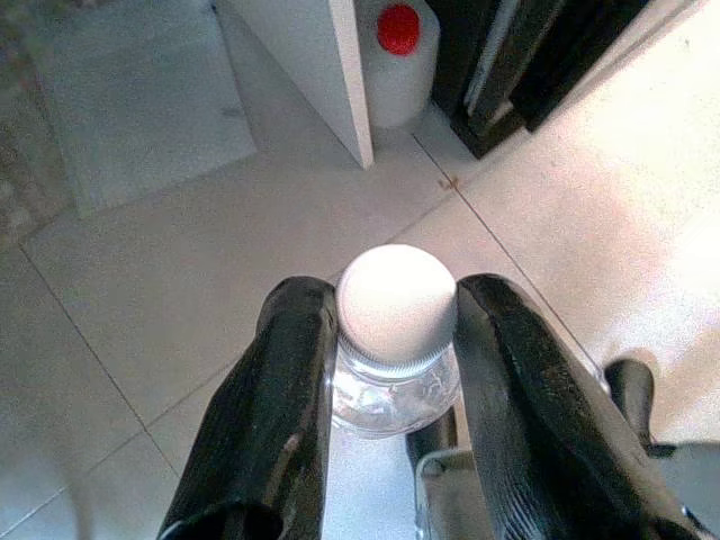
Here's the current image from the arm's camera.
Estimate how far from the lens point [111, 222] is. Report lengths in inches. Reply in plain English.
Estimated at 27.7 inches.
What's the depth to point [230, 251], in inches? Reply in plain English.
Point [230, 251] sits about 27.0 inches away.
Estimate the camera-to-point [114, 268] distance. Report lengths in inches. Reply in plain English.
That's 27.5 inches.
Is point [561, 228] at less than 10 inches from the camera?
No
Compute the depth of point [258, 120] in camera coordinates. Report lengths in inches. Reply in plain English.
I'd say 27.4 inches.
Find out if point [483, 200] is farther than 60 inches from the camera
No
